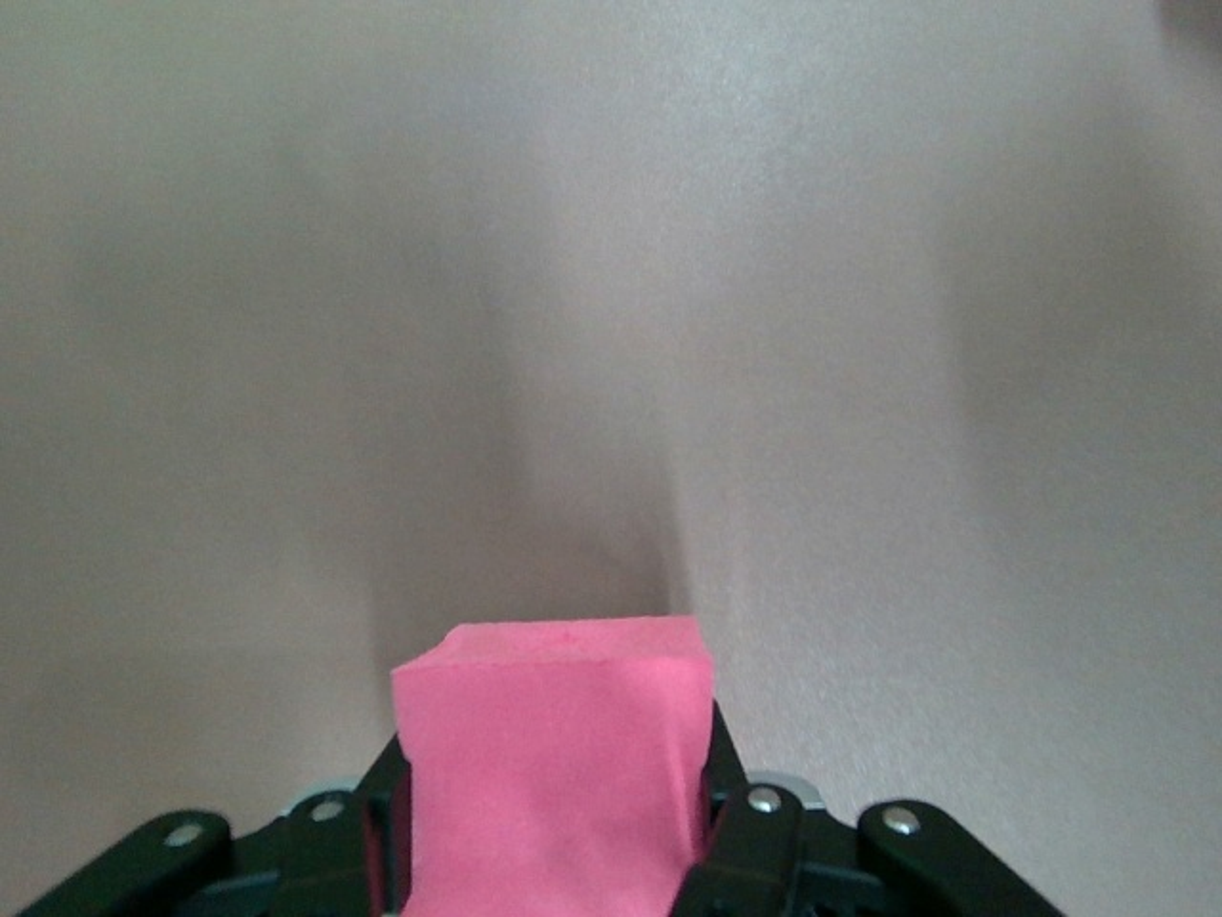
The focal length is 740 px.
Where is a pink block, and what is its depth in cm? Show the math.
Position in the image: (554, 736)
Opposite edges: (413, 767), (701, 767)
Size in the image = 701 - 413 = 288 px
Physical size ≈ 5.0 cm
Distance = focal length * physical size / size in the image = 740 * 5.0 / 288 = 12.8 cm
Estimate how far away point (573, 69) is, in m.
0.215
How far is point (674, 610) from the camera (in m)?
0.200
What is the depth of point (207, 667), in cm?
19.8
